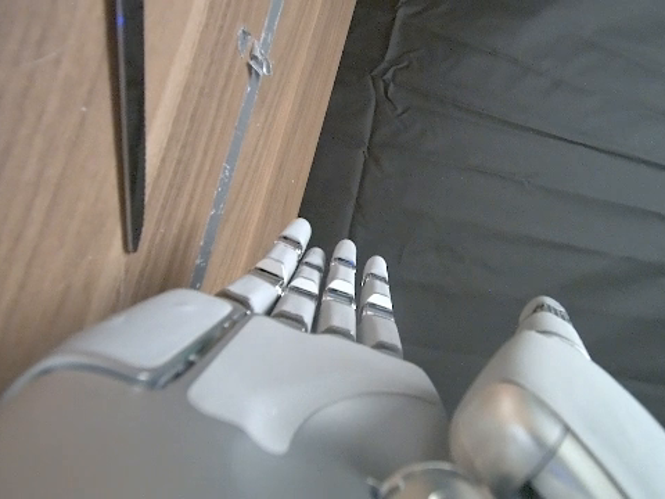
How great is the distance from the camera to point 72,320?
143 millimetres

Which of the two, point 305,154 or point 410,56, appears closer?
point 305,154

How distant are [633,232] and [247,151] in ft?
2.13

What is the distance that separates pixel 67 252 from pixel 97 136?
42mm

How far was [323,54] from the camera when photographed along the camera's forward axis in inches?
16.75

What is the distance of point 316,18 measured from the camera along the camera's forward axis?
36.2cm

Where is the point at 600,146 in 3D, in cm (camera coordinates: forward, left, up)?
(49.3, -48.3, 17.3)

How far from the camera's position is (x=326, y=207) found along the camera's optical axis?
1.691ft

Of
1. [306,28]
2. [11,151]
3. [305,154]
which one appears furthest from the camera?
[305,154]

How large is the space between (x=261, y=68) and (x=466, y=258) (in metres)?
0.40

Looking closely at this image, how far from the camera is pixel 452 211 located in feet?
1.65

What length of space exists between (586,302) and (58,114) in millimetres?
663

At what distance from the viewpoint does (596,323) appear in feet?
1.57

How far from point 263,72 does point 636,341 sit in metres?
0.70

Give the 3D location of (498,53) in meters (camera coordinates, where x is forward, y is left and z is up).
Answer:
(0.513, -0.293, 0.319)

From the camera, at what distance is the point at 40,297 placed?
0.13 m

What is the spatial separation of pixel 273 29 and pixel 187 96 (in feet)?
0.41

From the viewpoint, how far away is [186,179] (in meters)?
0.20

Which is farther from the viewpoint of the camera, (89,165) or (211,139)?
(211,139)

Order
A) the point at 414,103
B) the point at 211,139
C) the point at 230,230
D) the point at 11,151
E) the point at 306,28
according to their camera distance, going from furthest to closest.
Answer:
the point at 414,103 → the point at 306,28 → the point at 230,230 → the point at 211,139 → the point at 11,151

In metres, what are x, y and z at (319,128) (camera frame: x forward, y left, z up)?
(0.505, 0.016, 0.178)

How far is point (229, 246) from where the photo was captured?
28.2cm

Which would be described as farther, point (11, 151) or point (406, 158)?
point (406, 158)
